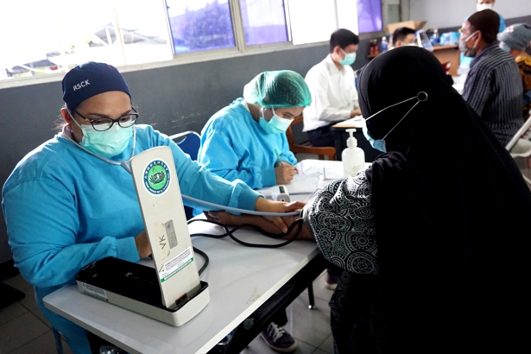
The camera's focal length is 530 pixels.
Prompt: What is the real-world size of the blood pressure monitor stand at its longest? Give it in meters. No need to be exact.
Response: Approximately 0.4 m.

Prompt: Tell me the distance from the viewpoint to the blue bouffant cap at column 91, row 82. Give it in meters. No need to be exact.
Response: Approximately 1.5 m.

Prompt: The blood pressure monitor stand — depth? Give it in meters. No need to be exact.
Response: Approximately 1.1 m.

